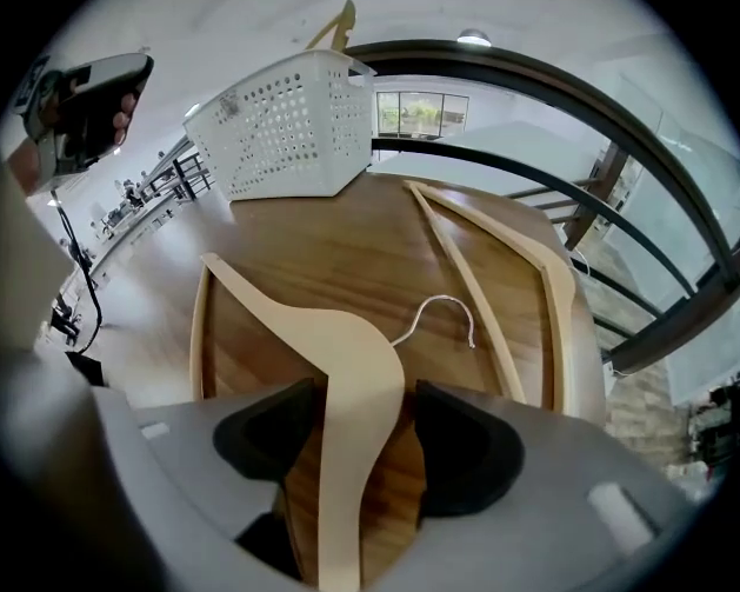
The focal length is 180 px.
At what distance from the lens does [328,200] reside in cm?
28.6

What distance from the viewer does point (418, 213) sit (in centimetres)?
24.7

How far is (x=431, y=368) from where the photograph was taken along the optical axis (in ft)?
0.314

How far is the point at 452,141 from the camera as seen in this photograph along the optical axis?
1212mm

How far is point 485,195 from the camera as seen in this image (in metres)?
0.268

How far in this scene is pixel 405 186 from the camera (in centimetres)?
29.6

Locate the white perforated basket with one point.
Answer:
[290,127]

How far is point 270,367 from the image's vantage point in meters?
0.098

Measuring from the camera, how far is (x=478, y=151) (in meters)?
0.292
